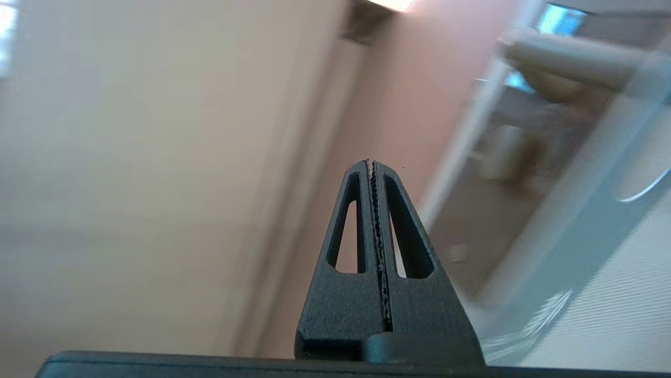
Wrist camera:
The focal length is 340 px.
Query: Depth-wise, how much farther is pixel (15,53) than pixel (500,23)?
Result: approx. 8.5cm
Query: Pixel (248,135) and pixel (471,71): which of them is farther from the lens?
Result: pixel (248,135)
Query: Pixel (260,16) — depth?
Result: approx. 44.7cm
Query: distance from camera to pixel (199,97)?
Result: approx. 47.6cm
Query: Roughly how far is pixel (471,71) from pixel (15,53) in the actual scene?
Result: approx. 51.2cm
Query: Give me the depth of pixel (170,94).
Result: approx. 46.3cm
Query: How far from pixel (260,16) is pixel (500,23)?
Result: approx. 29.9cm
